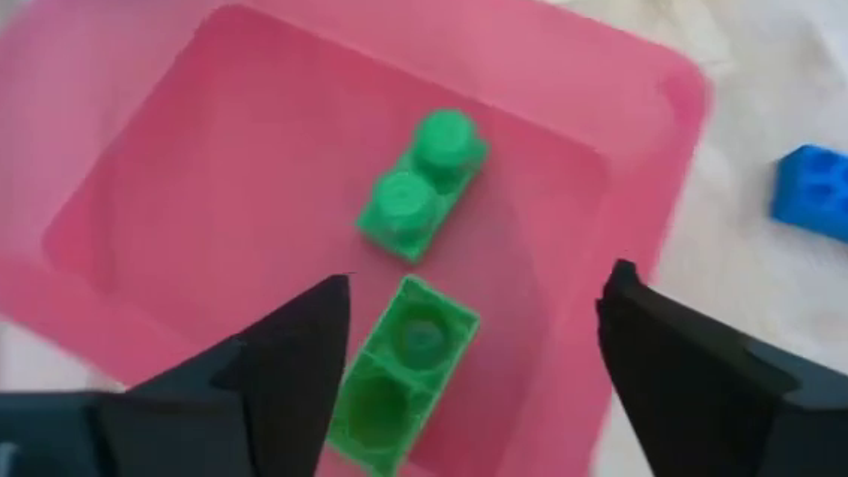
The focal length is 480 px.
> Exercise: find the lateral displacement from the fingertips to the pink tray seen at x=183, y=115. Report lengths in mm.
left by 133 mm
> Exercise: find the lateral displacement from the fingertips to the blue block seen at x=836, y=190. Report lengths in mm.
right by 168 mm
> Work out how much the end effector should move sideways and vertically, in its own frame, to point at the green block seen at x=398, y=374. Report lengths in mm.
left by 19 mm, then down by 56 mm
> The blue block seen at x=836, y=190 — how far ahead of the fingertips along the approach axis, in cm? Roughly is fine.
10 cm
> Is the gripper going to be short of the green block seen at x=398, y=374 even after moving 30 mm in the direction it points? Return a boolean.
true
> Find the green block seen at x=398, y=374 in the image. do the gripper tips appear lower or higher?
higher
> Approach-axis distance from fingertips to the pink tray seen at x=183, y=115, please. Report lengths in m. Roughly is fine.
0.15 m
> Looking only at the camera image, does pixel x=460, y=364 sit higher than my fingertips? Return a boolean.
false
